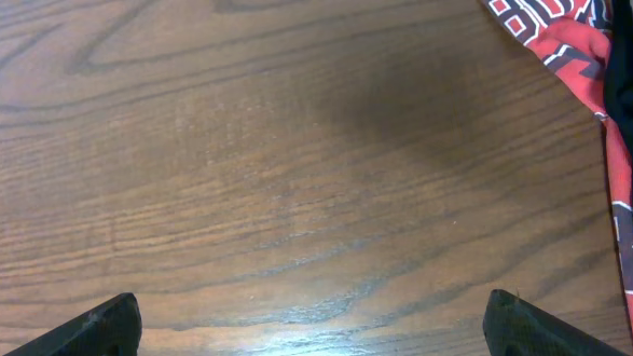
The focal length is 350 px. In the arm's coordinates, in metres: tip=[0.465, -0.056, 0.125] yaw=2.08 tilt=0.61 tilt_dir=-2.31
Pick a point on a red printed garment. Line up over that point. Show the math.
Red printed garment: at (561, 27)
Going straight down, the gripper lands at: (355, 278)
Offset right in the image ≈ 0.120 m
Offset up in the image ≈ 0.144 m
Image right, in the arm's axes = (cos(yaw), sin(yaw)) = (cos(2.08), sin(2.08)) = (-0.487, 0.873)
Image up, in the arm's axes = (-sin(yaw), cos(yaw)) = (-0.873, -0.487)
Move = offset right · image right + offset up · image up = 0.120 · (-0.487, 0.873) + 0.144 · (-0.873, -0.487) = (-0.184, 0.035) m
Target = tip + move = (0.465, -0.056) + (-0.184, 0.035) = (0.281, -0.021) m
Length of the move = √((-0.184)² + 0.035²) = 0.187 m
Lined up already (within 0.02 m)? 0.187 ≥ 0.02, so no
